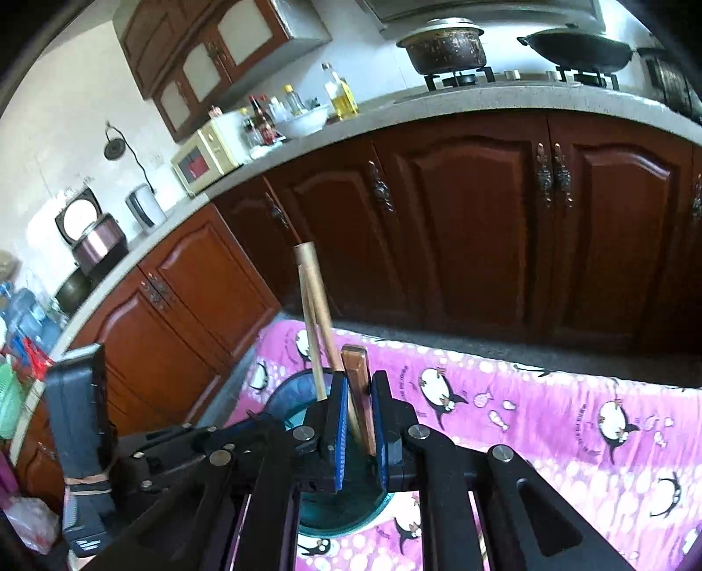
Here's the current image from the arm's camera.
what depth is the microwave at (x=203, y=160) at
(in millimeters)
Approx. 1019 mm.
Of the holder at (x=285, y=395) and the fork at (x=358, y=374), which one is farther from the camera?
The holder.
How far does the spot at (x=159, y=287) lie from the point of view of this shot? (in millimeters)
Approx. 839 mm.
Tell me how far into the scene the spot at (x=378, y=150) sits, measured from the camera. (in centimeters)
Approx. 54.8 cm.
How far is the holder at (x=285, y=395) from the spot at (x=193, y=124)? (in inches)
Approx. 62.4 in.
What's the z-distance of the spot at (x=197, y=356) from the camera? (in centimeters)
Approx. 101.0 cm.
